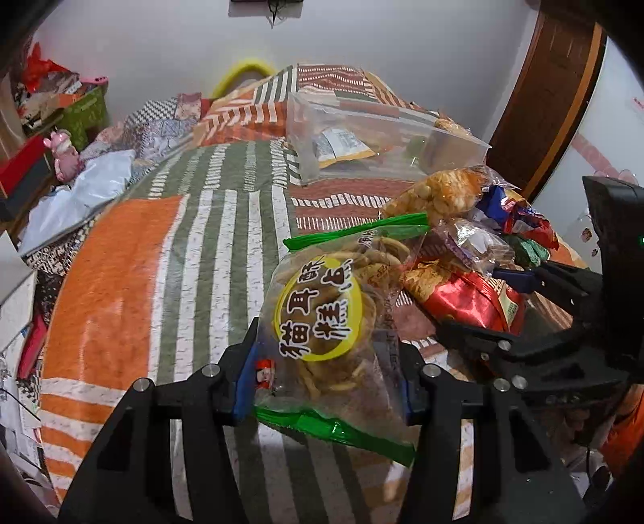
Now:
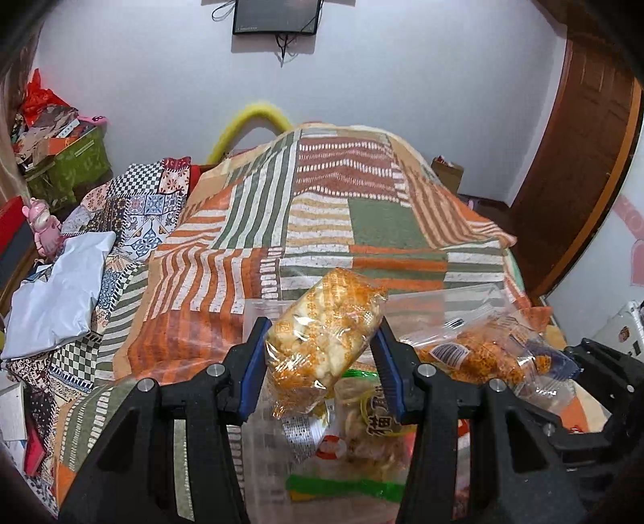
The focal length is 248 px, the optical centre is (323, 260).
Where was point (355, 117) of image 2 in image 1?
hidden
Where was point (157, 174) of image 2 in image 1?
[172, 106]
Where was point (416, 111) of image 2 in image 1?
[390, 65]
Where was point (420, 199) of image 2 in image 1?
[383, 97]
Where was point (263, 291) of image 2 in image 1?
[289, 111]
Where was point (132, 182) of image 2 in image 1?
[149, 113]
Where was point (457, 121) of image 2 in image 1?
[427, 75]
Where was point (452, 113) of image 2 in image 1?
[422, 68]
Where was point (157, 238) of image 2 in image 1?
hidden
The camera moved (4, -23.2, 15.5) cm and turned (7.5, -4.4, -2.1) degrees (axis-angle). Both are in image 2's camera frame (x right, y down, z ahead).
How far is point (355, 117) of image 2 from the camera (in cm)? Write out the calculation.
Same point in image 1: hidden, so can't triangulate
Estimated depth: about 121.0 cm
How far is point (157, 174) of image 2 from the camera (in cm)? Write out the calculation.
Same point in image 1: (172, 106)
Lens distortion: too large to triangulate
Estimated depth: about 63.4 cm
